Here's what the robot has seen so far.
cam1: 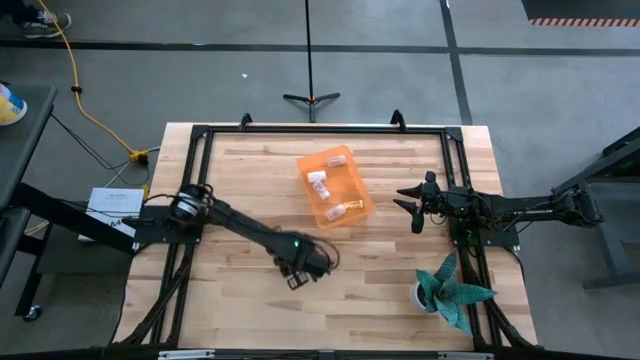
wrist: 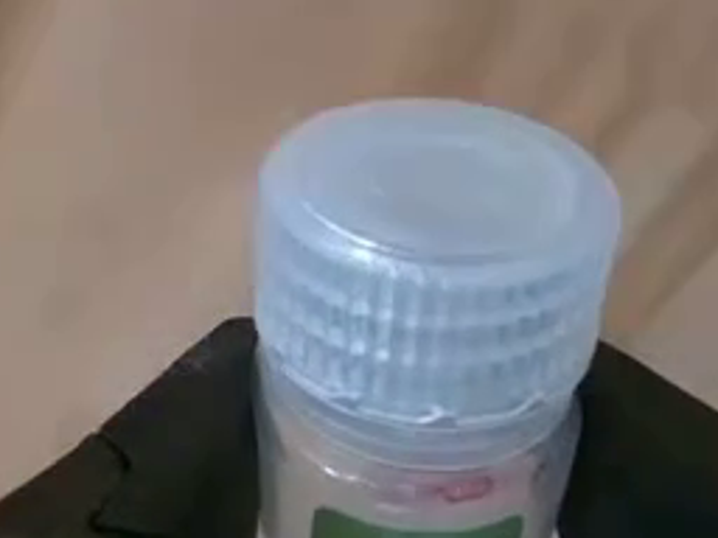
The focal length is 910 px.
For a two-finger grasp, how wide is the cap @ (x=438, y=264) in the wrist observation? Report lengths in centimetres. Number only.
3.1

